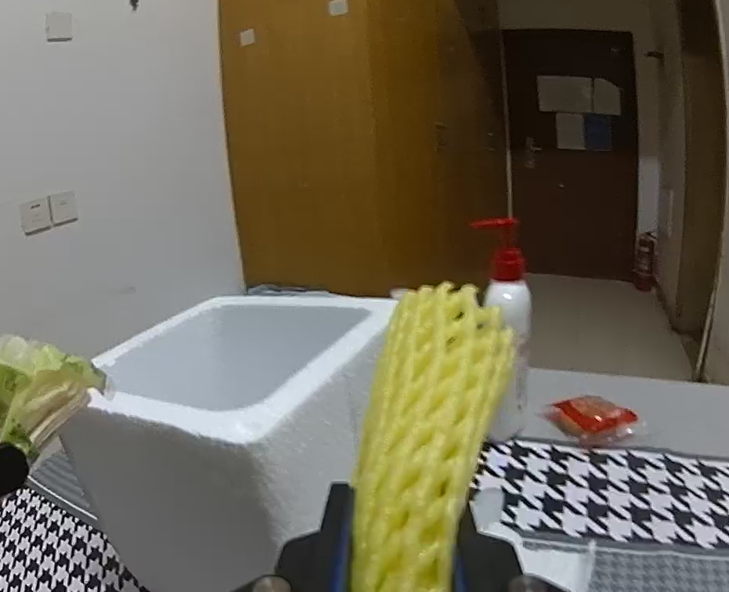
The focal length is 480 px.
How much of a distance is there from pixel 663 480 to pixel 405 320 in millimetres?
337

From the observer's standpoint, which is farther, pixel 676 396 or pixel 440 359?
pixel 676 396

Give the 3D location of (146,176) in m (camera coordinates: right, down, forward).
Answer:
(-0.674, -0.390, 1.353)

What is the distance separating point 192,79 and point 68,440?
5.112 feet

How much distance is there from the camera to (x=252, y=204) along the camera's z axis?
171.4cm

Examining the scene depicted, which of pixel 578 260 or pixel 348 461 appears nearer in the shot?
pixel 348 461

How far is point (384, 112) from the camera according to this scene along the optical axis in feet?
4.921

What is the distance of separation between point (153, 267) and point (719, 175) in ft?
8.969

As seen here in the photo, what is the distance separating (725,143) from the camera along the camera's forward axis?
5.065 feet

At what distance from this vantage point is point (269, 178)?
1649 millimetres

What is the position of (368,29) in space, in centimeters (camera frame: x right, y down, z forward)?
(-0.1, -84.5, 134.4)

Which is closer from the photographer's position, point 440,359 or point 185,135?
point 440,359

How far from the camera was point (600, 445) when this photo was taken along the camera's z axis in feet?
1.264

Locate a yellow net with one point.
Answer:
[421, 468]

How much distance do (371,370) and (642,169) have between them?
378.7cm

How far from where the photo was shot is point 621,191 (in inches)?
131.08

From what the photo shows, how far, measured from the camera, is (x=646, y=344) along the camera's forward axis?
7.713ft

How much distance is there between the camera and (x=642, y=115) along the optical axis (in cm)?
307.8
